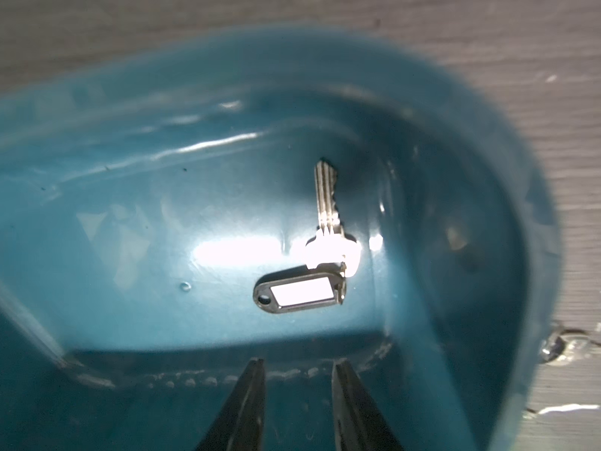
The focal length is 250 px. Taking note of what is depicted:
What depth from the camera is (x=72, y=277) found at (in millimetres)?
138

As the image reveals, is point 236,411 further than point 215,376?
No

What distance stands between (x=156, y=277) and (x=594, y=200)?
0.199 metres

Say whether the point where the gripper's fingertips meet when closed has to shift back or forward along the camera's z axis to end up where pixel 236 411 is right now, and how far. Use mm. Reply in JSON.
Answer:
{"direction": "back", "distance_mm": 26}

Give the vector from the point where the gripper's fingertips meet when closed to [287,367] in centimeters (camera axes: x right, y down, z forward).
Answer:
(-1.1, 2.9, 5.8)

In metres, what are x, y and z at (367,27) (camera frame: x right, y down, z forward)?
(0.022, -0.060, 0.081)

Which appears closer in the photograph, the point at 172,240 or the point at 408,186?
the point at 408,186

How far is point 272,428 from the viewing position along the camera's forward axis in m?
0.138

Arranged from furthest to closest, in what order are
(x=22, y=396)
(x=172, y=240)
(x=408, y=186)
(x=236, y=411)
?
(x=22, y=396) > (x=172, y=240) > (x=408, y=186) > (x=236, y=411)

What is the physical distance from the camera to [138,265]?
0.132m

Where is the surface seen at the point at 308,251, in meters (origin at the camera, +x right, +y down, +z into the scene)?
(0.004, 0.011, 0.119)

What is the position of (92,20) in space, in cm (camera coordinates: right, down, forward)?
(-7.2, -6.6, 8.9)

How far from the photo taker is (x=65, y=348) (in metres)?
0.161

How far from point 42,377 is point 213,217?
0.490ft

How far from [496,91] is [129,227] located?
16.0 cm

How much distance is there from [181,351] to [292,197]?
118 millimetres

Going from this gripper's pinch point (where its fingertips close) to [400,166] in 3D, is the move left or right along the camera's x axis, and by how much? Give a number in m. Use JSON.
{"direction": "right", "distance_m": 0.037}

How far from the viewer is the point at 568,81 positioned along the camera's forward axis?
8.2 centimetres

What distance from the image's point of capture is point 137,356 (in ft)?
0.527

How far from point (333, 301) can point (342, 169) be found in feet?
0.206

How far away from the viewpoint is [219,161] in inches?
4.15

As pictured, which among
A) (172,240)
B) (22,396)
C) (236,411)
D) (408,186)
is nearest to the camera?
(236,411)

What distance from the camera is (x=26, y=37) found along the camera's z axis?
0.306ft

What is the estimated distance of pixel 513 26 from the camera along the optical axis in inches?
3.04

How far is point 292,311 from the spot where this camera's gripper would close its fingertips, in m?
0.040

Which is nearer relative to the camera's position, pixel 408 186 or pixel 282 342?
pixel 408 186

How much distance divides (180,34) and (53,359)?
0.630 ft
